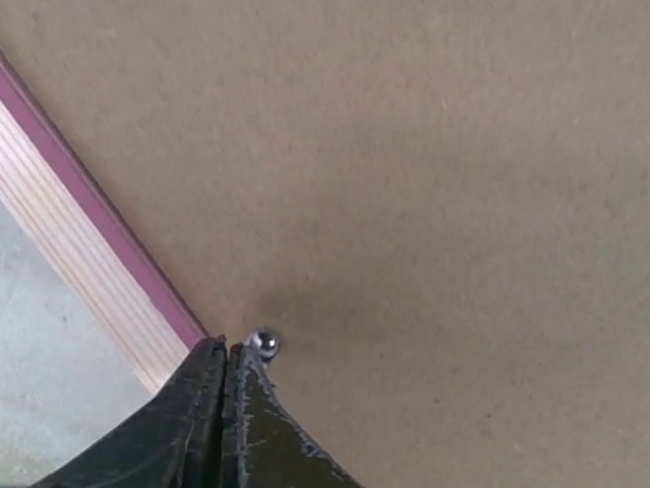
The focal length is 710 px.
Is pixel (563,250) less than 300 millimetres out from the lens?
1: No
2: Yes
2: Yes
From the camera, how far is pixel (397,215)?
1: 319 millimetres
2: 152 millimetres
2: 152 millimetres
camera distance: pixel (182,468) less than pixel (144,339)?
1: Yes
2: No
1: Yes
please estimate depth for pixel (597,194)
1: 93 millimetres
2: 147 millimetres
2: 147 millimetres
Can you measure pixel (144,339) to pixel (597,194)?
1: 47 millimetres
2: 101 millimetres
2: 101 millimetres
Give me the direct distance from pixel (563,250) to pixel (397,215).
1: 52 millimetres
2: 16 millimetres
3: 23 millimetres
4: 35 millimetres
4: 35 millimetres
